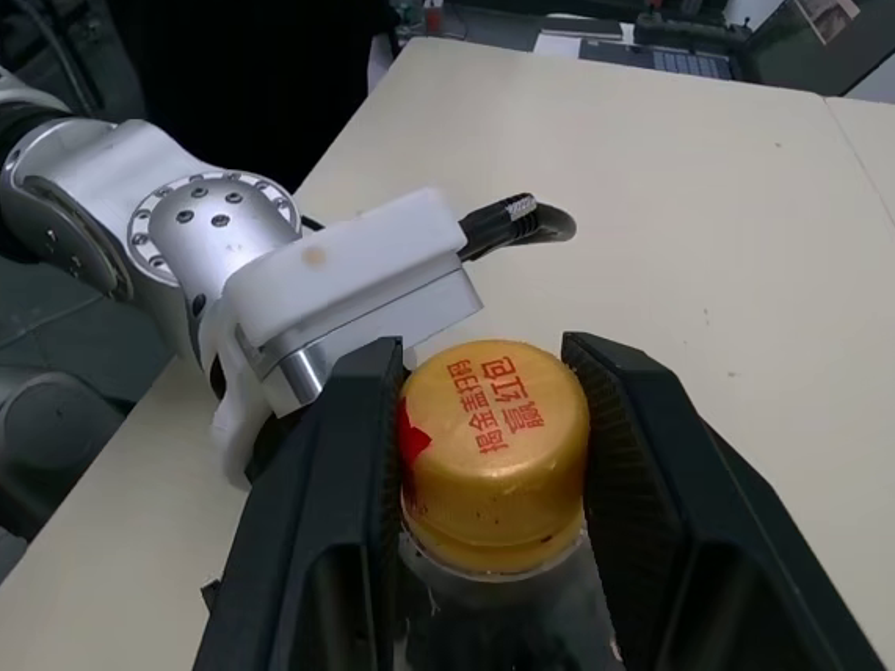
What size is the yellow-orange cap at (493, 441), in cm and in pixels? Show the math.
True size ≈ 3.1 cm
Opposite edges: (493, 340), (493, 571)
Size in the image = 571 − 340 = 231 px
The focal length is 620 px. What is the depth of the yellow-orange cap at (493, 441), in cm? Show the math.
Depth = focal length × true size / size in the image = 620 × 3.1 / 231 = 8.3 cm
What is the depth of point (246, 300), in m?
0.122
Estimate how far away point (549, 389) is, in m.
0.084
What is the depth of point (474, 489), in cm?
7.6
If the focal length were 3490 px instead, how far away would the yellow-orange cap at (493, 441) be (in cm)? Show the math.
Depth = focal length × true size / size in the image = 3490 × 3.1 / 231 = 46.8 cm
